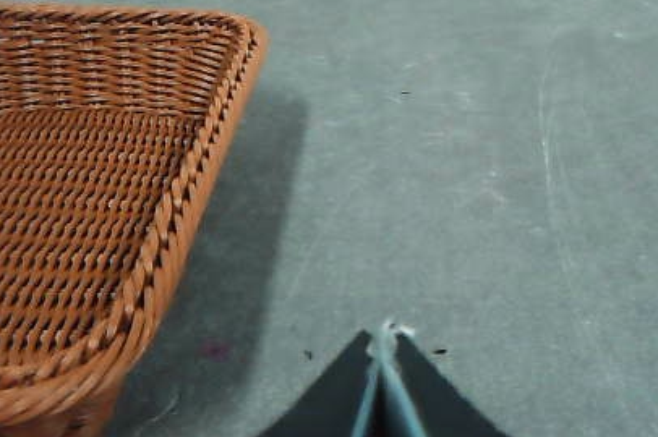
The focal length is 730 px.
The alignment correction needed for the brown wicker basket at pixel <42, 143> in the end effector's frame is 184 millimeters to the left and 38 millimeters down.
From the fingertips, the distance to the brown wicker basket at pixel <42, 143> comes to 322 millimeters.
